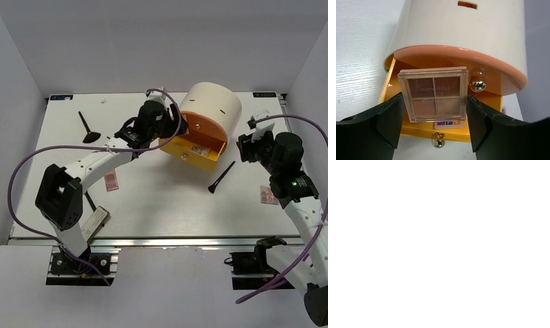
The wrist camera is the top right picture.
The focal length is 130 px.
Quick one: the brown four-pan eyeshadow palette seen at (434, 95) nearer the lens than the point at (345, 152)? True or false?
false
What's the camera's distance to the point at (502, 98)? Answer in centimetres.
26.2 centimetres or so.
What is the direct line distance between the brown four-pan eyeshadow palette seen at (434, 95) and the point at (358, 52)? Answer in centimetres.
About 25.2 centimetres.
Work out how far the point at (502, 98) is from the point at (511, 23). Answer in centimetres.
My estimate is 15.1 centimetres.
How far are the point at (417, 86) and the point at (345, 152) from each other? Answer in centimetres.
Roughly 7.9 centimetres.
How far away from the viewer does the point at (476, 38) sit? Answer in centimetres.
13.4 centimetres from the camera.
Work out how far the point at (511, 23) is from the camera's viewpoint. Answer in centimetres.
Around 16.3 centimetres.
